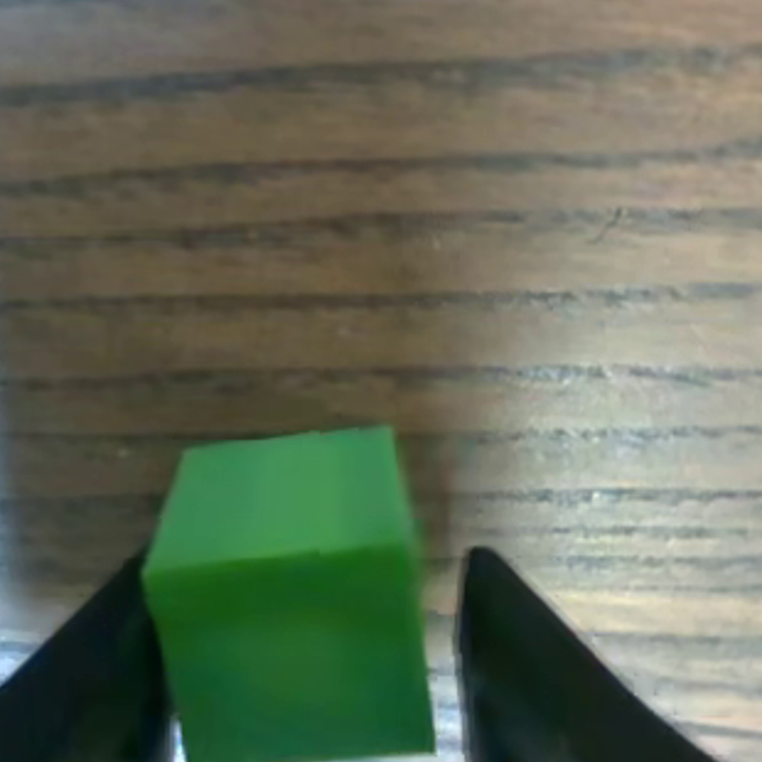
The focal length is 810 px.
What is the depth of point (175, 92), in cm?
9.1
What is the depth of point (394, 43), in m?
0.090
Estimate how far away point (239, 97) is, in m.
0.092
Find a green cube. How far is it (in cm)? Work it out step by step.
Location: (283, 576)
Edge pixels: (154, 613), (418, 587)
Span in the image = sqrt((418 - 154)**2 + (613 - 587)**2) = 265 px
Real span ~ 2.5 cm
Depth = focal length * real span / span in the image = 810 * 2.5 / 265 = 7.6 cm
